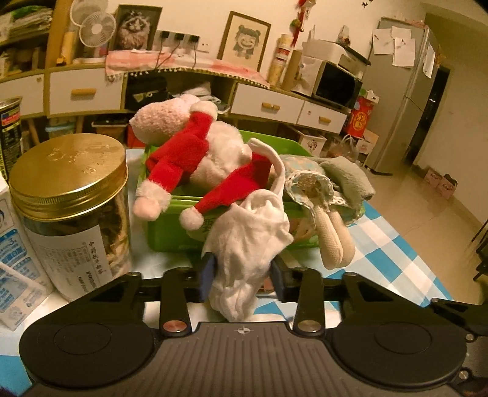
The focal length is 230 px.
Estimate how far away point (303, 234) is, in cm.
24.0
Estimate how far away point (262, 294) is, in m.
0.190
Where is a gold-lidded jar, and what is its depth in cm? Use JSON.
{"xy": [68, 191], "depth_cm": 8.7}
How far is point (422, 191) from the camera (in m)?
2.044
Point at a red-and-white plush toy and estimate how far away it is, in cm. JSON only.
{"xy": [209, 152], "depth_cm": 18.7}
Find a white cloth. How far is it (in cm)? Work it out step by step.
Location: (249, 234)
Edge pixels: (217, 219), (284, 248)
Size in the image = √((284 - 217)² + (248 - 219)²) = 73 px
Actual size ≈ 4.7 cm
Distance from the camera = focal length × actual size / size in the image = 230 × 4.7 / 73 = 14.8 cm
